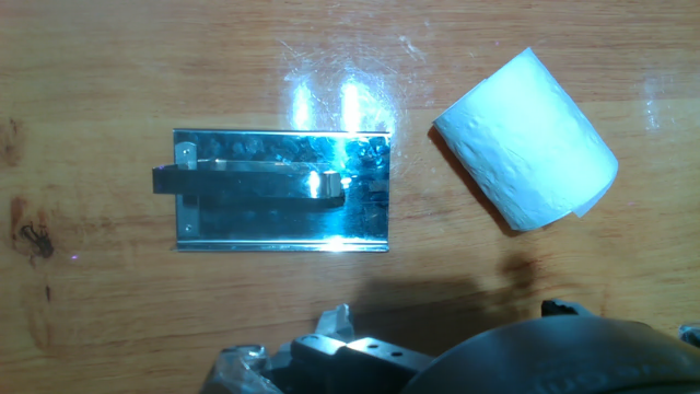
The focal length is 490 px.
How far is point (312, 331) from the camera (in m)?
0.429
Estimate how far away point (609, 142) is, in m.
0.423
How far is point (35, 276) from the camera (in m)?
0.427
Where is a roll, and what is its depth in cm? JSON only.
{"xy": [529, 139], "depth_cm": 33.9}
